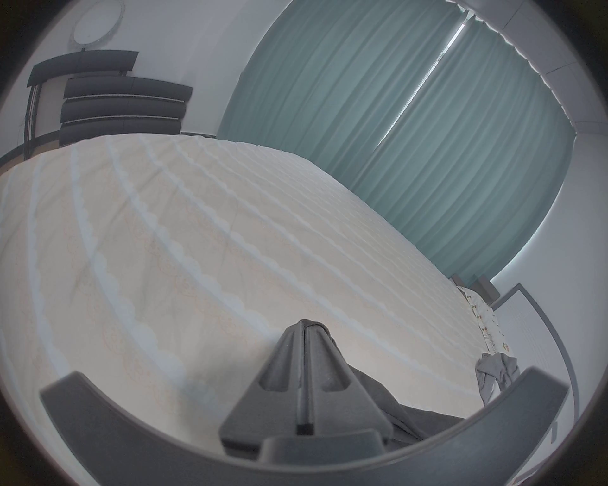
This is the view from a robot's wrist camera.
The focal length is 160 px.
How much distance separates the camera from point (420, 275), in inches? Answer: about 22.1 inches
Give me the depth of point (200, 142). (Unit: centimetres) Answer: about 35.9 centimetres
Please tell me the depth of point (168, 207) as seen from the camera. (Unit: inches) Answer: about 6.9 inches
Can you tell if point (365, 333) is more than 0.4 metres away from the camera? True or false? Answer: false
